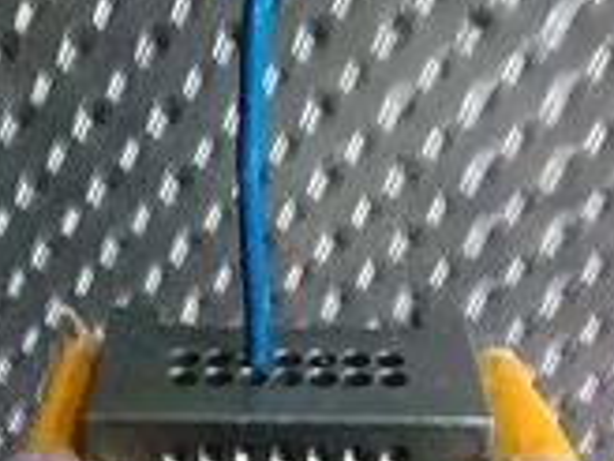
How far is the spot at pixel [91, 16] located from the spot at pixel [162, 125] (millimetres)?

Straight line: 33 millimetres.

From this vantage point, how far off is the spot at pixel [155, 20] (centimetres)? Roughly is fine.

That's 28 centimetres.

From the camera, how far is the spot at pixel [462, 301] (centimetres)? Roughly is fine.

31 centimetres.

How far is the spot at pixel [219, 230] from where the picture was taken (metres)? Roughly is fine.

Close to 0.31 metres.

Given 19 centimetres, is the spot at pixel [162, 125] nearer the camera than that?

Nope

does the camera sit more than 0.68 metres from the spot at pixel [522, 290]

Nope

